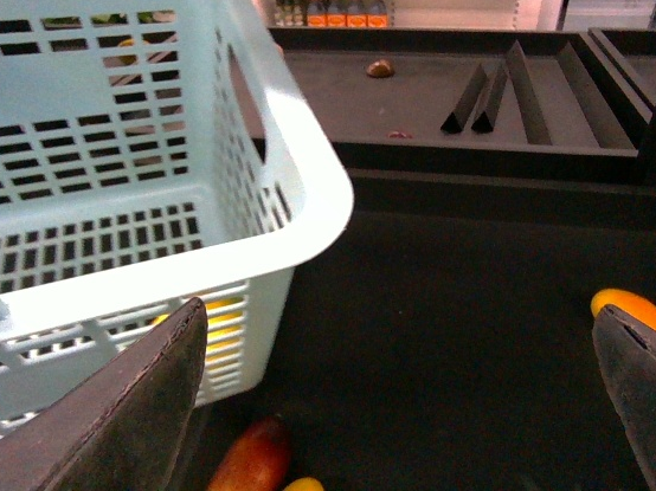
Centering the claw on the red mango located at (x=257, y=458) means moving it 104 mm left and 339 mm down.
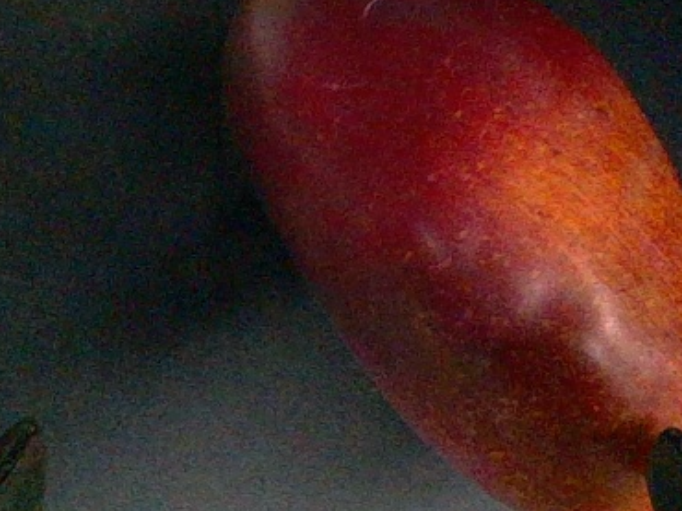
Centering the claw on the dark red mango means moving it 19 mm right and 27 mm up.
